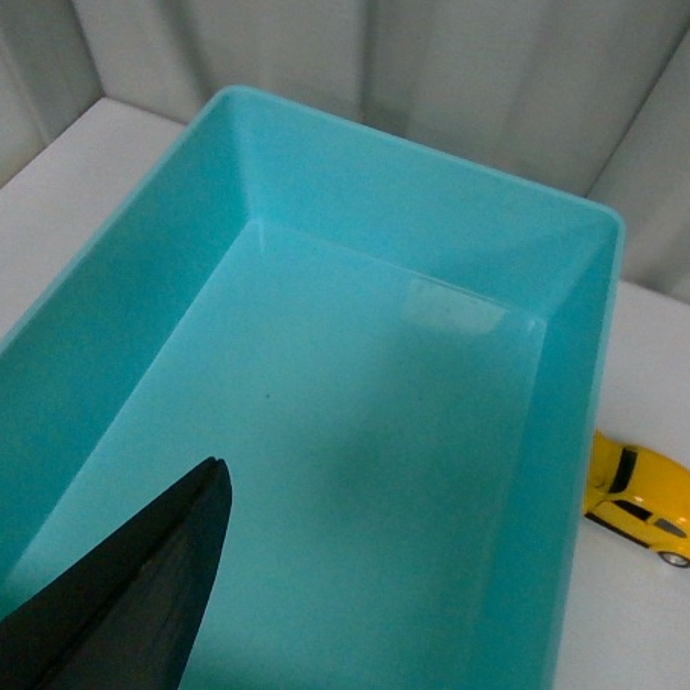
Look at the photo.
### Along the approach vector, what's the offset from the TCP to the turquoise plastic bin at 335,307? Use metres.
roughly 0.281 m

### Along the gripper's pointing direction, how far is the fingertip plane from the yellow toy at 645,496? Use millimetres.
roughly 155 mm

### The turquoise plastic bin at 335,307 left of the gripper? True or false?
true

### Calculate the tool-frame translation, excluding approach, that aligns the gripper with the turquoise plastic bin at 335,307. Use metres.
left by 0.058 m; down by 0.116 m

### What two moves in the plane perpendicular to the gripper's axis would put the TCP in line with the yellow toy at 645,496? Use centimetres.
right by 11.5 cm; down by 16.4 cm

